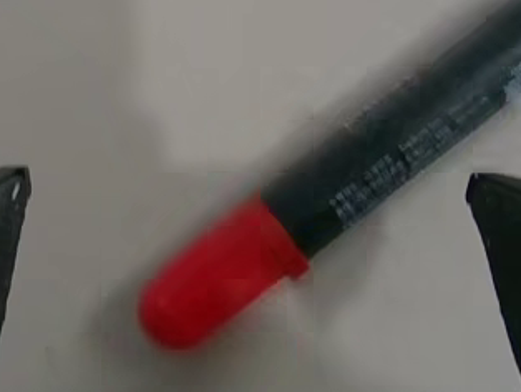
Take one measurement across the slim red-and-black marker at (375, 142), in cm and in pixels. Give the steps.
Real span ≈ 1.8 cm
Edges: (356, 116), (405, 181)
Span in pixels = √((405 - 356)² + (181 - 116)²) = 81 px
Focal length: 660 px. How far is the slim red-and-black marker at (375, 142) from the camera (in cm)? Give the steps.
Distance = focal length × real span / span in pixels = 660 × 1.8 / 81 = 14.7 cm
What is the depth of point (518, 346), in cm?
8.8
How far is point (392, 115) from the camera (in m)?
0.147
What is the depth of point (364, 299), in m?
0.147
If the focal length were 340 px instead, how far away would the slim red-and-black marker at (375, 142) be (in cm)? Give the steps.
Distance = focal length × real span / span in pixels = 340 × 1.8 / 81 = 7.6 cm
